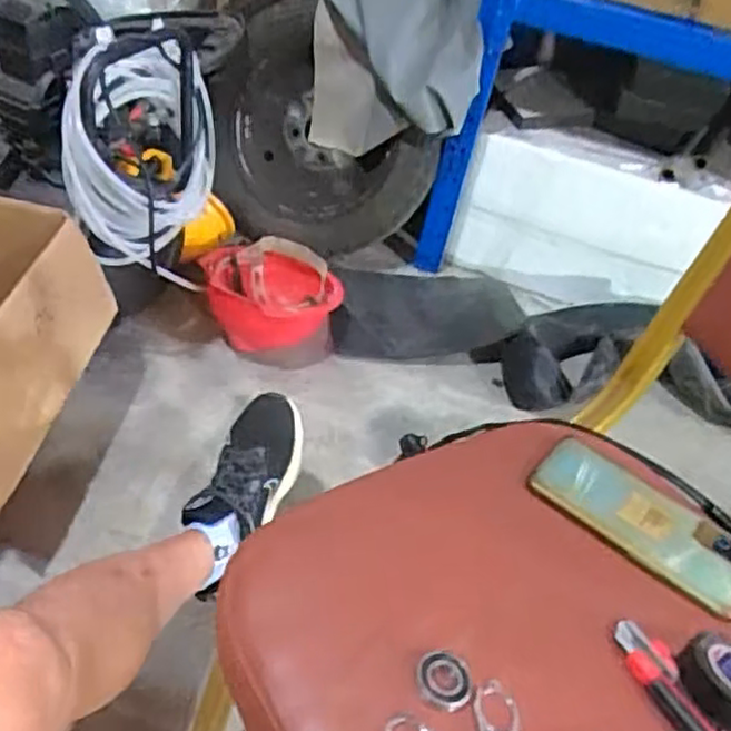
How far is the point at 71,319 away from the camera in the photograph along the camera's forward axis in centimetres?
98.2

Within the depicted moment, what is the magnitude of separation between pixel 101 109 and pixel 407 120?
57.8 cm

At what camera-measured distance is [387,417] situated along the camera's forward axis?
1.329 metres

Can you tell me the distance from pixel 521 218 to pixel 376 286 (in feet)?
0.963

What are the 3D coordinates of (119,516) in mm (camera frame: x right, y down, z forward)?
(-333, 205, 1069)

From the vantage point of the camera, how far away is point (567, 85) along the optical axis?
1490 mm

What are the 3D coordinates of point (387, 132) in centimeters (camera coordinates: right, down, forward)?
(3.7, -40.6, 141.2)

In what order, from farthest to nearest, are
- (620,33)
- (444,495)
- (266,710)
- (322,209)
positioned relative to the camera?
(322,209) > (620,33) > (444,495) > (266,710)

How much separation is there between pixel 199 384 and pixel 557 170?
71.8 cm

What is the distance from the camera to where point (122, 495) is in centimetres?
108.1

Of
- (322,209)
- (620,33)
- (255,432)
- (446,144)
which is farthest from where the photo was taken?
(322,209)

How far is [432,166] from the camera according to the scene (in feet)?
4.680

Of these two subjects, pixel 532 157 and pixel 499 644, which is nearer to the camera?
pixel 499 644

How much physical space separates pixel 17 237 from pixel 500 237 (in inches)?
34.65

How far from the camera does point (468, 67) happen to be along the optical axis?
125.7 cm

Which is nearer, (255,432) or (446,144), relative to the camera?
(255,432)

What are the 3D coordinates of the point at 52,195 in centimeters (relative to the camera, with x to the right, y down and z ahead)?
(-46.0, -25.1, 114.6)

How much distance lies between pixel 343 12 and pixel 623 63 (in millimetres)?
483

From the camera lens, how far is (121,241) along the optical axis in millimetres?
1065

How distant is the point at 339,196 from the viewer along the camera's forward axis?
4.958 feet

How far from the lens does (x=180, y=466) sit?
1.109 m

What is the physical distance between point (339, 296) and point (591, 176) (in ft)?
1.592

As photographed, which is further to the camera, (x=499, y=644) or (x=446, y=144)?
(x=446, y=144)
